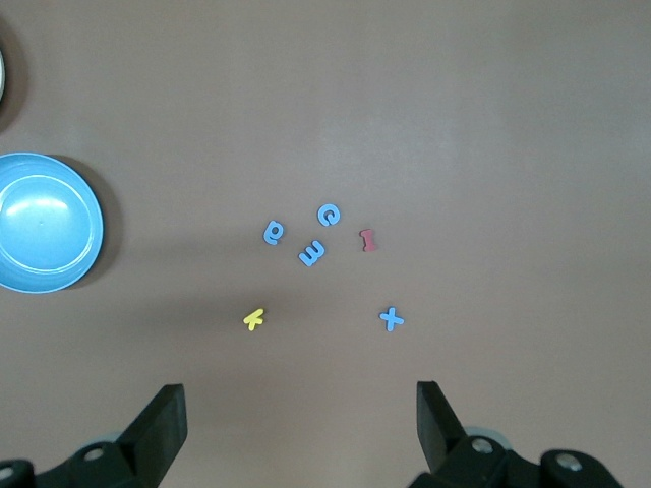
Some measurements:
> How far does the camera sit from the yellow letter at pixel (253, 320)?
It's 58.9 cm away.
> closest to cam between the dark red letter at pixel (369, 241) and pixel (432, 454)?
Pixel (432, 454) is in front.
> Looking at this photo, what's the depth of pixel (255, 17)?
Estimated at 54.3 cm.
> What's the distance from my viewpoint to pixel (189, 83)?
Its depth is about 55.2 cm.
